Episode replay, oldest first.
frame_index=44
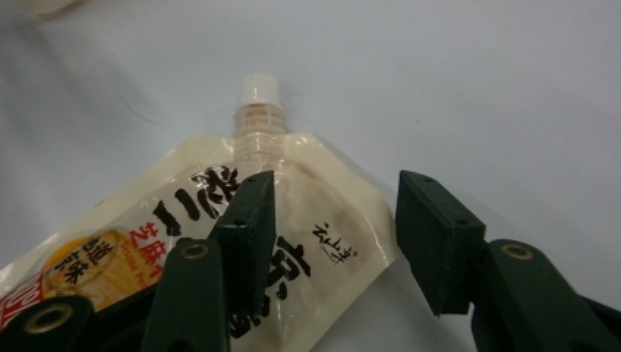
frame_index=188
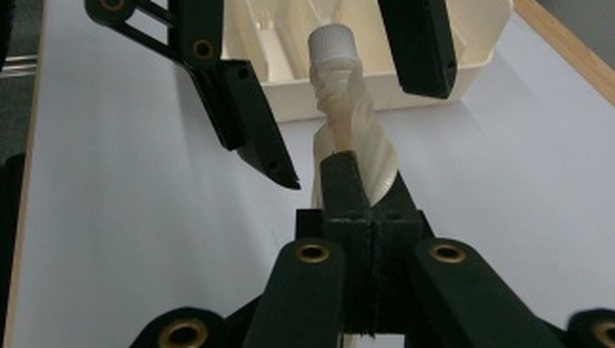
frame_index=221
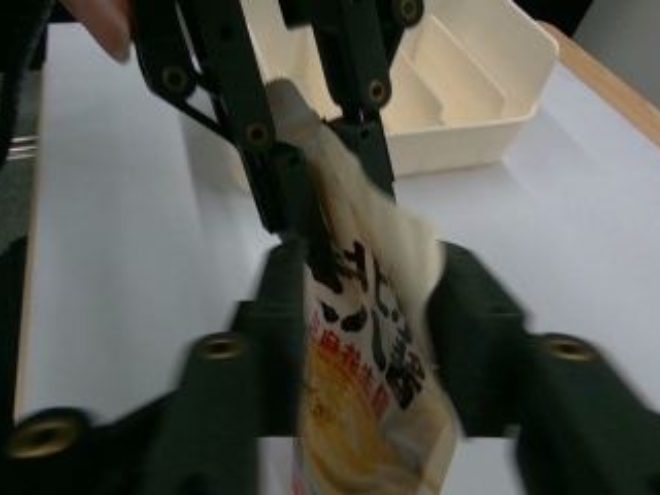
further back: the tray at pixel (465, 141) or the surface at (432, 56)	surface at (432, 56)
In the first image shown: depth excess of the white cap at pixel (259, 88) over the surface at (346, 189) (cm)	4.3
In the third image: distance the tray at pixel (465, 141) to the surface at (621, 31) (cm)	149.1
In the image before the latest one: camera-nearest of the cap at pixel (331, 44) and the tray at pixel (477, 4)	cap
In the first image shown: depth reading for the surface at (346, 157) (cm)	12.9
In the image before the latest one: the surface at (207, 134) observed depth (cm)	30.4
